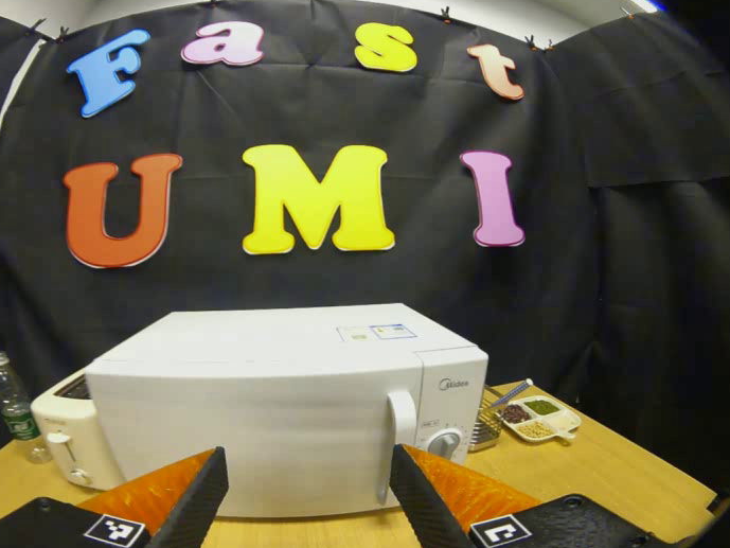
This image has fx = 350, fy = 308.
Tell me which of the white microwave at (280, 416) and the spot at (546, 481) is more distant from the lens.
a. the white microwave at (280, 416)
b. the spot at (546, 481)

b.

Distance from the spot at (546, 481) to the white toaster at (69, 437)?
a. 10.0 centimetres
b. 34.5 centimetres
c. 64.0 centimetres
d. 18.6 centimetres

c.

How far away from the viewer does the white toaster at (69, 437) sit?
a. 14.3 centimetres
b. 23.6 centimetres

b.

Given 20 centimetres, is the spot at (572, 443) nearer the camera than that?
a. Yes
b. No

b.

Quick one: depth of the spot at (332, 507)?
a. 115.6 centimetres
b. 14.4 centimetres
c. 28.8 centimetres
d. 57.7 centimetres

c.

The spot at (200, 137) — depth?
a. 27.6 centimetres
b. 100.8 centimetres
c. 42.5 centimetres
d. 65.4 centimetres

d.

distance camera the spot at (159, 181)
a. 62.3 centimetres
b. 22.9 centimetres
c. 13.9 centimetres
d. 37.8 centimetres

a.

